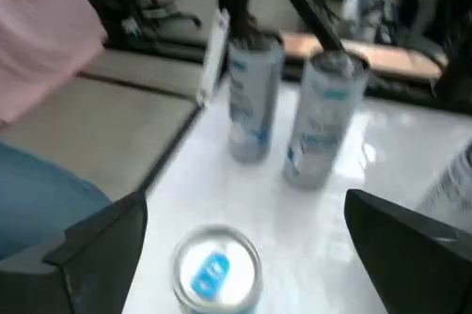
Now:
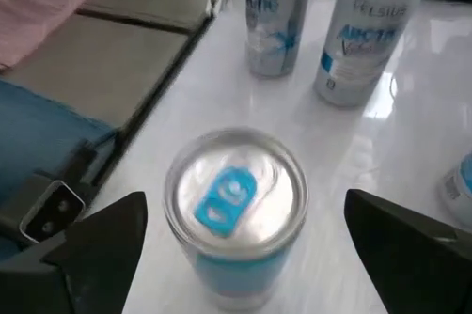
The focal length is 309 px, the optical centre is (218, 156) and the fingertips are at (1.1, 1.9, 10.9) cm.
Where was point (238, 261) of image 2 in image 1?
out of view
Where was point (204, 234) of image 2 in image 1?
[197, 299]
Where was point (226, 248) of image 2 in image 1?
[211, 308]
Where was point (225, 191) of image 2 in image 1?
[211, 270]
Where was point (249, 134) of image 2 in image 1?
[226, 230]
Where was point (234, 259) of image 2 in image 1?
out of view
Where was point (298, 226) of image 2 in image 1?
[258, 293]
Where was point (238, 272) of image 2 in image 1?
out of view
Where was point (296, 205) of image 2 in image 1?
[256, 279]
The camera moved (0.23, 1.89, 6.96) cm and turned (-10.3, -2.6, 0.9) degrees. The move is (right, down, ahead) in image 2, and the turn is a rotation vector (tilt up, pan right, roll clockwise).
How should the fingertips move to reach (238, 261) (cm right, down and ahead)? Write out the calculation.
In image 1: out of view, so can't triangulate
Depth by eye ≈ 9.6 cm
Right of the camera = (x - centre x) · depth / focal length = (238 - 218) · 9.6 / 309 = 0.6 cm
Down from the camera = (y - centre y) · depth / focal length = (261 - 156) · 9.6 / 309 = 3.3 cm
From the fingertips = (right, down, depth) - fingertips = (0.6, 3.3, 9.6) - (1.1, 1.9, 10.9) = (-0.5, 1.4, -1.3) cm
If I closed now, would that point be between the fingertips? yes
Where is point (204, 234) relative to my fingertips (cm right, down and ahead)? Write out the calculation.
In image 1: (197, 299)
Lens distortion: small
Corrected for the turn = (197, 299) rotated by (10.3, 2.6, -0.9) degrees = (214, 236)
Parallax in x = 214 - 204 = 10 px
Pixels from centre = 214 - 218 = -4 px
Depth = (focal length · move right - pixels from centre · move ahead) / parallax = (309 · 0.23 - (-4) · 6.96) / 10 = (71.07 - (-27.84)) / 10 = 98.91 / 10 = 9.9 cm
Right of the camera = (x - centre x) · depth / focal length = (204 - 218) · 9.9 / 309 = -0.4 cm
Down from the camera = (y - centre y) · depth / focal length = (234 - 156) · 9.9 / 309 = 2.5 cm
From the fingertips = (right, down, depth) - fingertips = (-0.4, 2.5, 9.9) - (1.1, 1.9, 10.9) = (-1.5, 0.6, -1.0) cm
If I closed now, would that point be between the fingertips? yes
